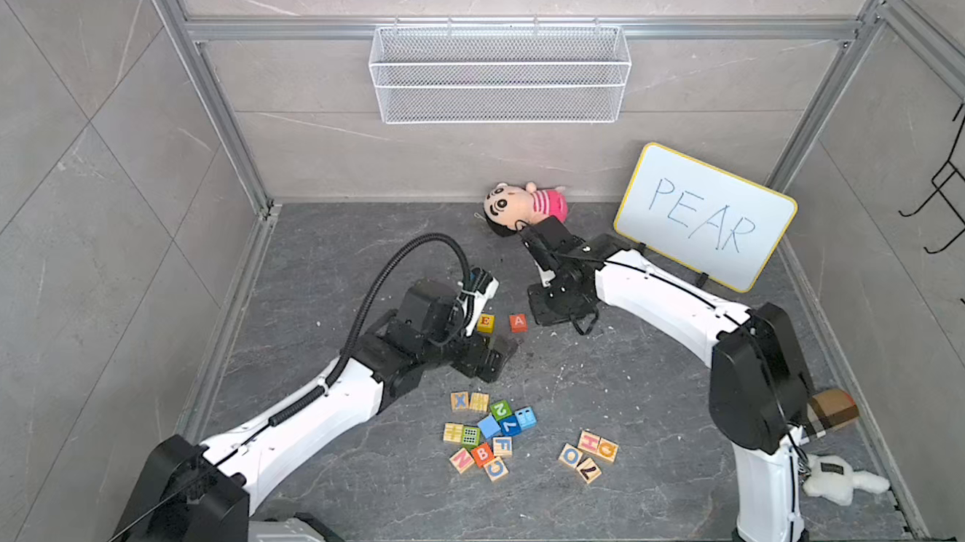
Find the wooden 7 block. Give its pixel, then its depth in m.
(588, 470), 0.837 m
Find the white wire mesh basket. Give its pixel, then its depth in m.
(415, 84), 0.955 m
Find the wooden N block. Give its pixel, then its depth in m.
(463, 460), 0.849 m
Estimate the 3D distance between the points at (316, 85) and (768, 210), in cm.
89.0
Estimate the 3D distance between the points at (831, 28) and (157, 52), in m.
1.162
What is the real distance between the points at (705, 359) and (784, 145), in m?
0.802
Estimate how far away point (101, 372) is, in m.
0.774
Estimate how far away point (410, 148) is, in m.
1.167
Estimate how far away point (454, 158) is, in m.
1.185
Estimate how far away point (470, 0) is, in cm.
90.9
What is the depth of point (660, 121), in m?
1.092
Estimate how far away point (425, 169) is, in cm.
121.2
